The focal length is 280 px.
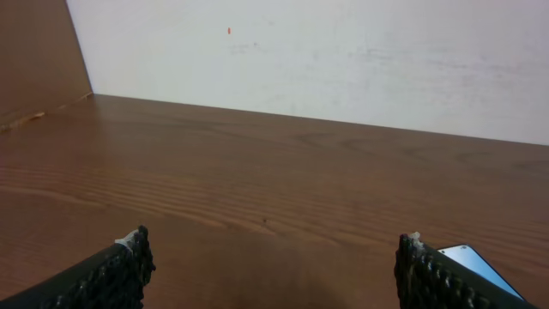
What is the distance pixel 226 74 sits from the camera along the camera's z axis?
0.599m

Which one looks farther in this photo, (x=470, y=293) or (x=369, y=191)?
(x=369, y=191)

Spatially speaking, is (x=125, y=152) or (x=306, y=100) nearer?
(x=125, y=152)

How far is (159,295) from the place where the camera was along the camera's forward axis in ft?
0.823

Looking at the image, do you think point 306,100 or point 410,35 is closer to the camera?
point 410,35

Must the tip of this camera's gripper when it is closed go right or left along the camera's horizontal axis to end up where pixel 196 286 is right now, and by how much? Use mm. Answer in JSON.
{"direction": "left", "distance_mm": 75}

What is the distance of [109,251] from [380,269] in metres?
0.274

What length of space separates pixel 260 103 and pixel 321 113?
0.136m

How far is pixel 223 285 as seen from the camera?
0.863 ft

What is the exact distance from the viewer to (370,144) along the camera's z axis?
0.524 m

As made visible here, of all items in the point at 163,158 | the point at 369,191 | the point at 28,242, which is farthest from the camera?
the point at 163,158

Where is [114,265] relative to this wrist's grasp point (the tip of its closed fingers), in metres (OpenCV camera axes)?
(-0.046, -0.002, -0.015)

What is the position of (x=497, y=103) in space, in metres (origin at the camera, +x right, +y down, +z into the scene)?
(0.435, -0.101, 0.542)

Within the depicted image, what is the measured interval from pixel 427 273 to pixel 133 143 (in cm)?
49.7

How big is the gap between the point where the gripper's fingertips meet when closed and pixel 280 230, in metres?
0.239

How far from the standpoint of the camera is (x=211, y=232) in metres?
0.319

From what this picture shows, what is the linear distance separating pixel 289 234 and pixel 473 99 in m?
0.480

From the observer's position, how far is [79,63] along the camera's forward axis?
0.633 m

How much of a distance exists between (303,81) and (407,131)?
9.58 inches

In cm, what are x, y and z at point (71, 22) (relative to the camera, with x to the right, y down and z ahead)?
(-44.8, -28.8, 60.1)

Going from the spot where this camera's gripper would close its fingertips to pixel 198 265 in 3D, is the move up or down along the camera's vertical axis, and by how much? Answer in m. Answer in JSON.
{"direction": "down", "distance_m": 0.078}

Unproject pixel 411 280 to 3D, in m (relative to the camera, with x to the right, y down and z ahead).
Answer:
(0.046, 0.043, 0.094)

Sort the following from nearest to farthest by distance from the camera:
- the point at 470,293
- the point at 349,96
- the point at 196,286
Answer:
1. the point at 470,293
2. the point at 196,286
3. the point at 349,96

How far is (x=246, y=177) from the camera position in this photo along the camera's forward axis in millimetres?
414

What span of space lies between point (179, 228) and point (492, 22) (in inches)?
23.56

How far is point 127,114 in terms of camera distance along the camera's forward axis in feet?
1.905

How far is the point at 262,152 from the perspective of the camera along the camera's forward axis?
0.478 metres
